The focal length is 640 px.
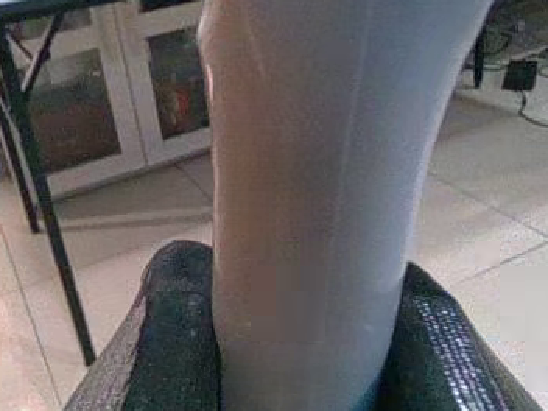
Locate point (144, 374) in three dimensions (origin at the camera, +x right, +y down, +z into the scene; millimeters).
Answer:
(-12, 16, 60)

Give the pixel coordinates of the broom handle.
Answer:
(343,154)

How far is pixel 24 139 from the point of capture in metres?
0.878

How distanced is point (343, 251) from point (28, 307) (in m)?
1.285

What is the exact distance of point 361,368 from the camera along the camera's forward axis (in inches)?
2.61

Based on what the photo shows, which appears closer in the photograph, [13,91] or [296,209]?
[296,209]

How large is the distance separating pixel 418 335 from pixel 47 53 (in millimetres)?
945

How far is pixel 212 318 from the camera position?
68 mm

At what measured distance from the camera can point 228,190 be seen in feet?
0.199

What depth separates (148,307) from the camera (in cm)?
6.8

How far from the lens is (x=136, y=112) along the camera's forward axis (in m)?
1.509

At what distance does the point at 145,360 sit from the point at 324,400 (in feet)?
0.064

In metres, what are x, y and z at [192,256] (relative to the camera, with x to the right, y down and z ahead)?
(-0.010, 0.006, 0.076)

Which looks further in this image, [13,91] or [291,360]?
[13,91]

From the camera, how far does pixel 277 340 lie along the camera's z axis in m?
0.063

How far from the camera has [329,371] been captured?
0.213 feet
